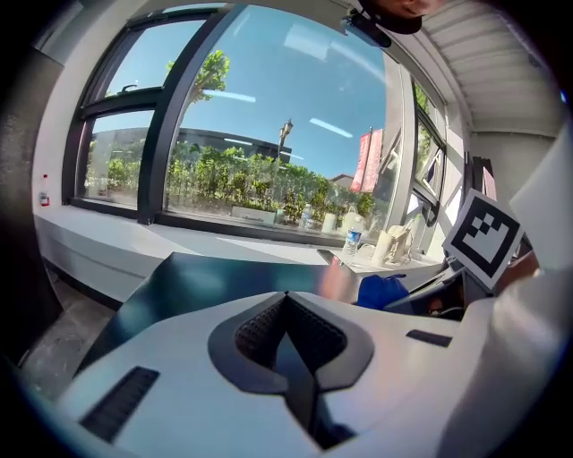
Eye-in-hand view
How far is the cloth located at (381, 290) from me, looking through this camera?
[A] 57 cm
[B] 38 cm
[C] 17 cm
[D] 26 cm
C

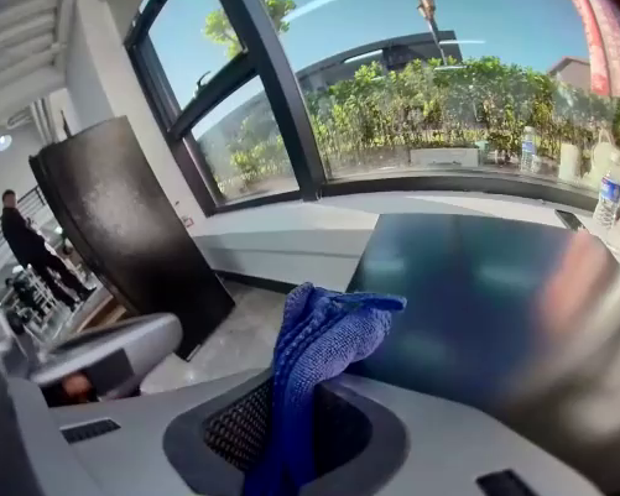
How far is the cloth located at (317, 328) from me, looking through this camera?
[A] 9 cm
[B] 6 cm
A

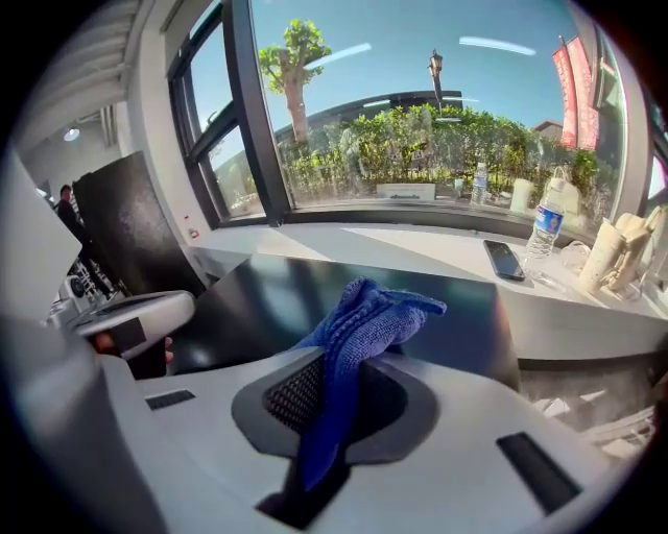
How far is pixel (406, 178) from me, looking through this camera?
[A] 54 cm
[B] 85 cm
A

